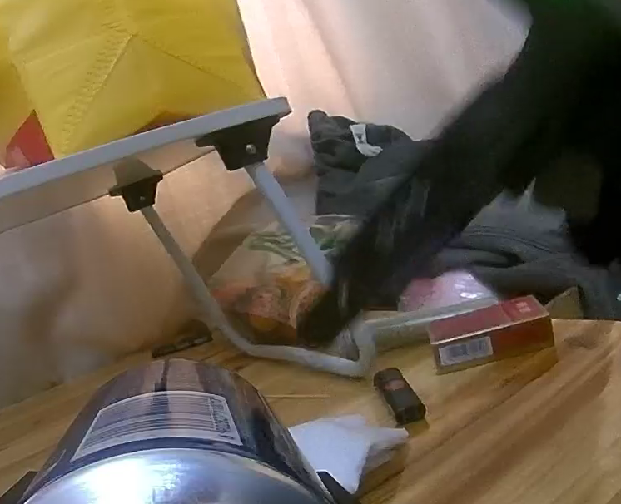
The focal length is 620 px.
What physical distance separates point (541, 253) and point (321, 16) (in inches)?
19.59

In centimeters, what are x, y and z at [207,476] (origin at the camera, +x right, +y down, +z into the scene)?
(-1.4, 3.1, 8.2)

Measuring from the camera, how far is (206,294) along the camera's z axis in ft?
2.050

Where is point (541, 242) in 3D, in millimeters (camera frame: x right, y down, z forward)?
(273, -17, 700)

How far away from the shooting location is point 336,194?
2.639ft

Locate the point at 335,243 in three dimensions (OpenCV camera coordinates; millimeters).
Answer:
(26, -9, 632)

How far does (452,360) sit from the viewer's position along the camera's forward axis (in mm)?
419

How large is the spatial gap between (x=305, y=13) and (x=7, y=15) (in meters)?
0.641

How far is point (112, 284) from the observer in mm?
780

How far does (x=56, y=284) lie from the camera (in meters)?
0.736

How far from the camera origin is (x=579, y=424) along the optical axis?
11.68 inches

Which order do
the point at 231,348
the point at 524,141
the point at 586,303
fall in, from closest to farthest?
the point at 524,141 < the point at 586,303 < the point at 231,348

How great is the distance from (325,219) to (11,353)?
1.382 feet

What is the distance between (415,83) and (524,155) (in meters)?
0.838

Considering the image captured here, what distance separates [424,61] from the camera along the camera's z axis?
0.993m

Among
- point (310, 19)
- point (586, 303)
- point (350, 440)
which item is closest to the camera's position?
point (350, 440)

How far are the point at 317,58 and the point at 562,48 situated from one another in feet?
2.608

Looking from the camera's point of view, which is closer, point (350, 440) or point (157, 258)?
point (350, 440)

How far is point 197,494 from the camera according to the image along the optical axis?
0.078m

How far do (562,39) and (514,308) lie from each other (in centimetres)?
30.7

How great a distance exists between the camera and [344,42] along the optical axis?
93.9cm

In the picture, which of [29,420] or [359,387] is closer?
[359,387]
